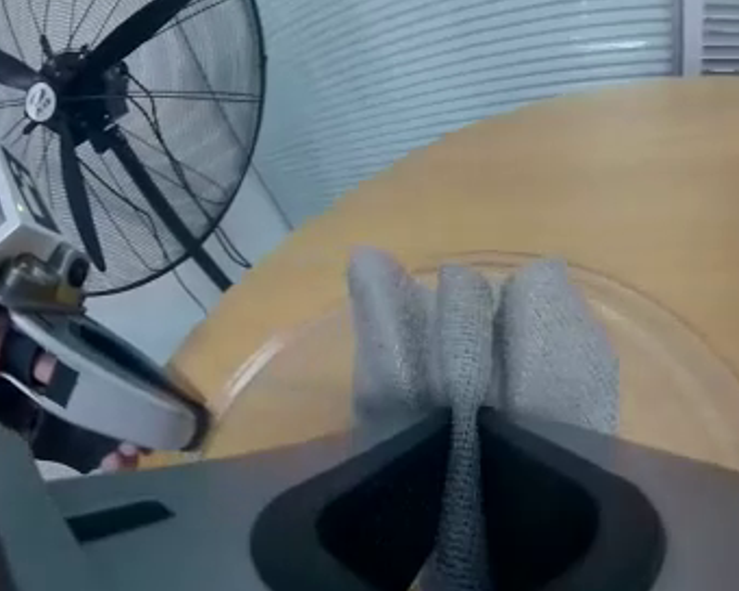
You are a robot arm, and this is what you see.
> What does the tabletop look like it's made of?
It looks like light-coloured wood or a wood-effect laminate.
> Camera distance of pixel (x=546, y=246)?
The camera is 16.9 centimetres from pixel (x=546, y=246).
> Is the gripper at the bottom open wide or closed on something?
Closed on something
> Depth to the grey cloth near (x=466, y=327), please.
10.8 centimetres.
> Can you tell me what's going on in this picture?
A gripper is pinching a grey knitted fabric item over a round wooden table, with a large black fan and another hand-held device off to the left.
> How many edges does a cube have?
Twelve edges
